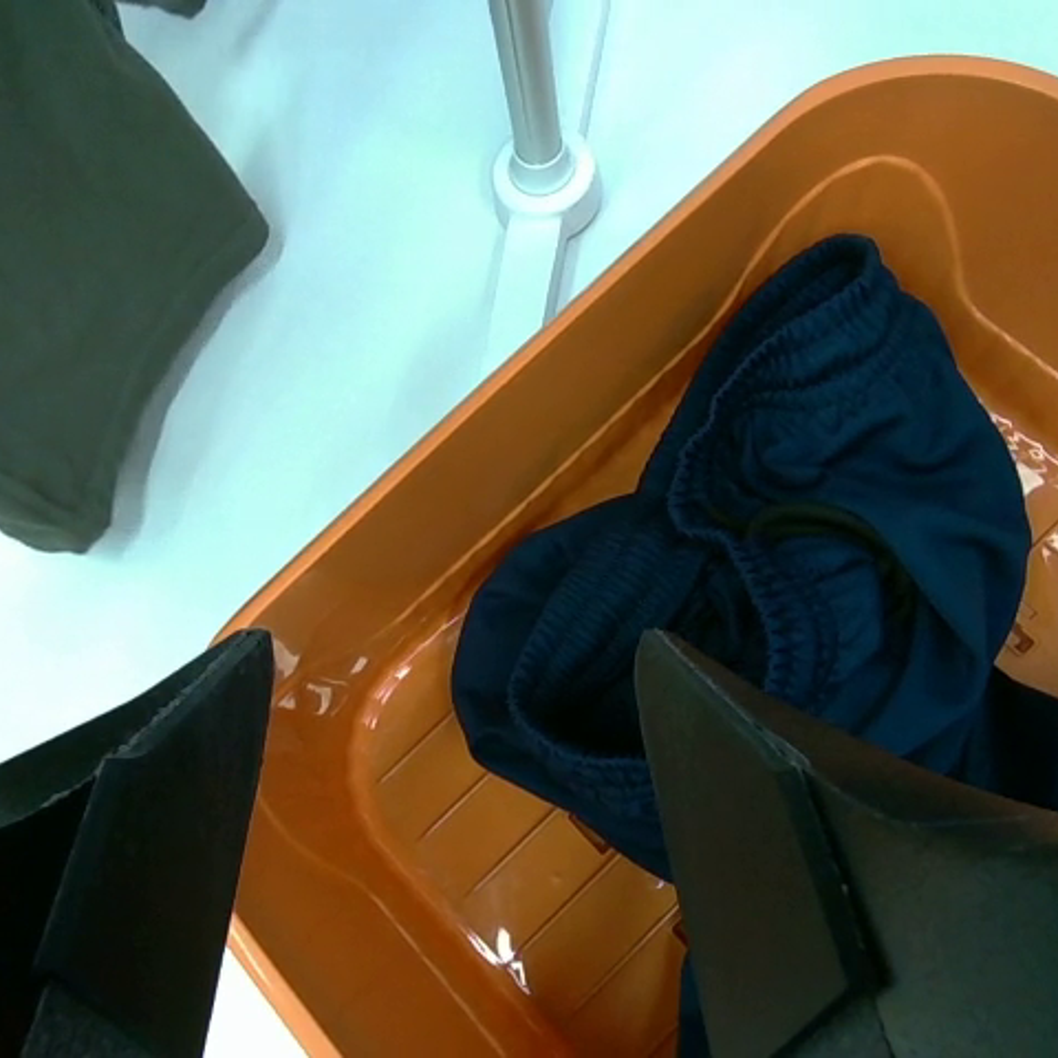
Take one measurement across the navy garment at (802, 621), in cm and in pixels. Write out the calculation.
Physical span ≈ 16.9 cm
Edge pixels: (644, 472), (960, 770)
Span in the image = √((960 − 644)² + (770 − 472)²) = 434 px
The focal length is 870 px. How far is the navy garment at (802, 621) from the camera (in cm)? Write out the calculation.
Distance = focal length × physical span / span in the image = 870 × 16.9 / 434 = 33.9 cm
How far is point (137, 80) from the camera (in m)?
0.38
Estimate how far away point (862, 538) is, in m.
0.32
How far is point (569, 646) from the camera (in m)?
0.34
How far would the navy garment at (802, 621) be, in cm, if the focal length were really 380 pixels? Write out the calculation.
Distance = focal length × physical span / span in the image = 380 × 16.9 / 434 = 14.8 cm
